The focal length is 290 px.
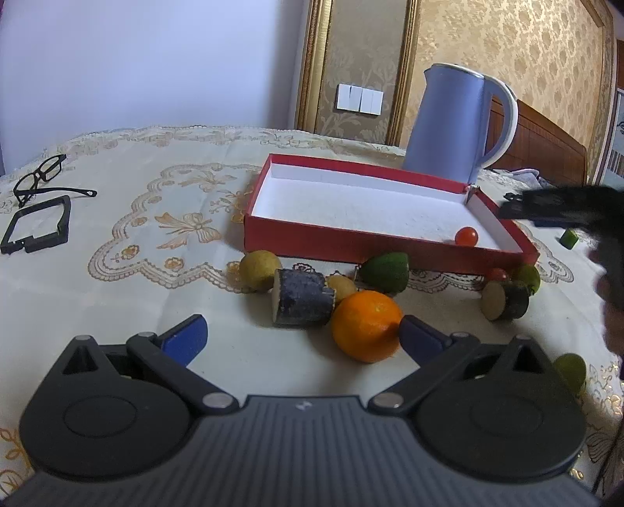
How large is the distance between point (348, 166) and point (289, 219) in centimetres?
14.4

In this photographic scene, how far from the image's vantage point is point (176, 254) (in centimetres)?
22.4

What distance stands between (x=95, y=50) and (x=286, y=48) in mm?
684

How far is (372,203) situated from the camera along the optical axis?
35.4 centimetres

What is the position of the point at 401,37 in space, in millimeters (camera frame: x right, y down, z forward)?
(347, -750, 794)

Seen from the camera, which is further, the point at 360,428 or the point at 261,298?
the point at 261,298

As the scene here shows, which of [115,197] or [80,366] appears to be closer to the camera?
[80,366]

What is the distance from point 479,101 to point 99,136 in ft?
2.72

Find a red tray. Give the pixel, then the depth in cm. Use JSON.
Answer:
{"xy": [351, 244], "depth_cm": 23.2}

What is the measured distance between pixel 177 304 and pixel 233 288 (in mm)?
41

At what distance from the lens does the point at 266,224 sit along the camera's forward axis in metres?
0.22

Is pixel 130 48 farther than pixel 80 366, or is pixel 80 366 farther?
pixel 130 48

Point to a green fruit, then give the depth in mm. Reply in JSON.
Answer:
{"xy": [386, 269], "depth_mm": 209}

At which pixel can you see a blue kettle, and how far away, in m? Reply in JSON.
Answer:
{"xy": [456, 121], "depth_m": 0.414}

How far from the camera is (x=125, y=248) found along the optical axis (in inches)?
8.64

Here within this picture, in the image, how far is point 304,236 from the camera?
0.23 meters

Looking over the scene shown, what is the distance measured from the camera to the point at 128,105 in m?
0.77

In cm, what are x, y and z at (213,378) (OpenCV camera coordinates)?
(-4.9, 7.0, 13.9)

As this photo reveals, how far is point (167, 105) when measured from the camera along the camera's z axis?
2.689 ft

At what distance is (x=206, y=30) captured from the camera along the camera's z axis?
71.8cm
